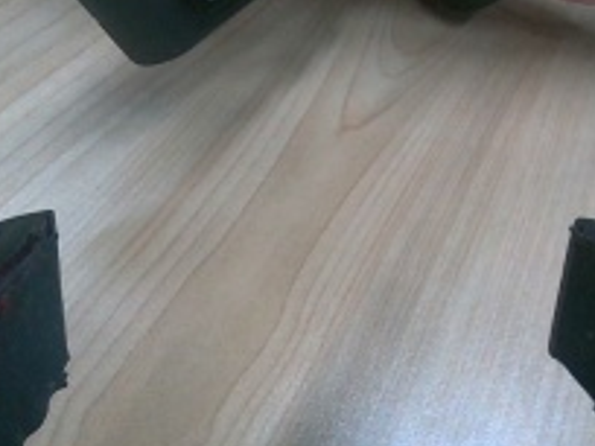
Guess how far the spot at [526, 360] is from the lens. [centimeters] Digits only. 15.6
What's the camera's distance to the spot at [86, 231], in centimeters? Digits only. 14.4
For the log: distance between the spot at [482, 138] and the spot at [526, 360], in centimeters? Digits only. 7.4
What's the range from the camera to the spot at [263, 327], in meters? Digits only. 0.142
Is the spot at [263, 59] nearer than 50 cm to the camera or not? Yes
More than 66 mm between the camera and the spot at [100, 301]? Yes
